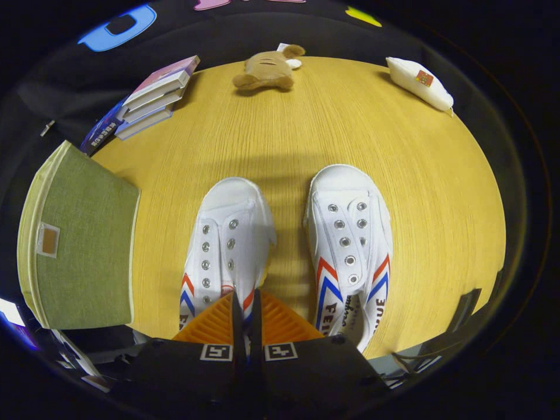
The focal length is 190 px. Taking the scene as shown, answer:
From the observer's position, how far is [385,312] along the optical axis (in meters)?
0.17

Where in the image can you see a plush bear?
[268,70]

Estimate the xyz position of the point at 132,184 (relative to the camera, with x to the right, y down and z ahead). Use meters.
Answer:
(-0.268, -0.059, 0.275)

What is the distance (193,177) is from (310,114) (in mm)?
222

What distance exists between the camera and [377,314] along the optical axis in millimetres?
127

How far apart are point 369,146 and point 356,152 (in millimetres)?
28

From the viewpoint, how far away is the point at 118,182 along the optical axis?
21.1cm

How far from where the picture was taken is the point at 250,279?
132 mm

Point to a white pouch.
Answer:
(419, 81)

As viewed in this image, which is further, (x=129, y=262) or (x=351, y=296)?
(x=129, y=262)

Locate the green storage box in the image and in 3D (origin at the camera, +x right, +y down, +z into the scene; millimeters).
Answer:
[86, 245], at (-233, 48, 139)

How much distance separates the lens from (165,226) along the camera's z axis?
238 millimetres

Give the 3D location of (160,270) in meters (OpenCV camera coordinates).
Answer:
(-0.162, 0.096, 0.215)

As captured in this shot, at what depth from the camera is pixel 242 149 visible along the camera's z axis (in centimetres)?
27.0

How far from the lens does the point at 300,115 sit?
0.922 feet

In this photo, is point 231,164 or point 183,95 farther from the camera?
point 183,95

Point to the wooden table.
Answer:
(431, 192)

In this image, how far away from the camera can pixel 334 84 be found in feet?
1.02

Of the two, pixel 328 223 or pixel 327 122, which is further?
pixel 327 122

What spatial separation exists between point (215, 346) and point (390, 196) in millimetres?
247

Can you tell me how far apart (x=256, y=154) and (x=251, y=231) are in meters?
0.16
